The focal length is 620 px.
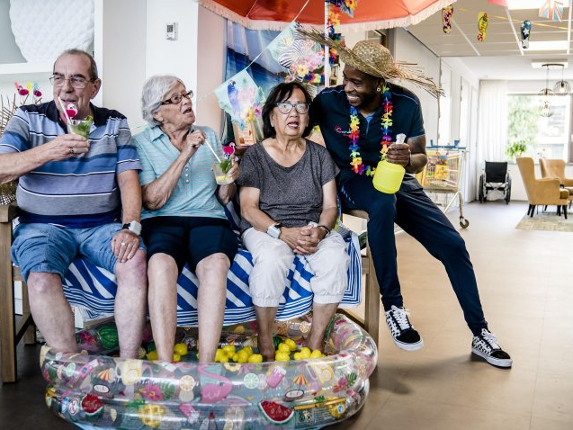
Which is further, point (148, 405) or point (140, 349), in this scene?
point (140, 349)

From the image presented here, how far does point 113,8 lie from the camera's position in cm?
321

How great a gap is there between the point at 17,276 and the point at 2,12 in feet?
5.78

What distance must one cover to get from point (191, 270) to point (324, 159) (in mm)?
738

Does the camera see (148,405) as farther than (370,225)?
No

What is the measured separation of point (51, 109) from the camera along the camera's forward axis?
7.73 ft

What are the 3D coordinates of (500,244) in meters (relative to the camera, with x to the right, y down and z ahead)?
(2.27, 0.31, 6.57)

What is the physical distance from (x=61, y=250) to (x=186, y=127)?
2.27ft

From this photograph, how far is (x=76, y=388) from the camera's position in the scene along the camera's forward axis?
198 cm

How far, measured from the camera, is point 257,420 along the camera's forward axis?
194 cm

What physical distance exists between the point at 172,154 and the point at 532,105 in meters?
13.2

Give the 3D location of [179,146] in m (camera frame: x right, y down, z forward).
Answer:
(-0.43, -0.28, 2.50)

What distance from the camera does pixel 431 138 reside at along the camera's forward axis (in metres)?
8.77

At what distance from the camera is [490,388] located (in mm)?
2378

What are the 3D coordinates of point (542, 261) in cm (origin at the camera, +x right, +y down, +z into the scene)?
(229, 41, 554)

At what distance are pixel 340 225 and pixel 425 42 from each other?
20.9 feet

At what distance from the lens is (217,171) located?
7.61 feet

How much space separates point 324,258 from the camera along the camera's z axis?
7.72ft

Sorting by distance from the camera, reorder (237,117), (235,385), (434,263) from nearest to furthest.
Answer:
(235,385)
(237,117)
(434,263)

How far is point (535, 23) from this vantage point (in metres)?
7.24

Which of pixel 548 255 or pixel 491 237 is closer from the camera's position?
pixel 548 255

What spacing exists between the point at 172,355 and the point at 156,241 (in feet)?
1.35

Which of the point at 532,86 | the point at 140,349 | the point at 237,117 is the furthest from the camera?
the point at 532,86
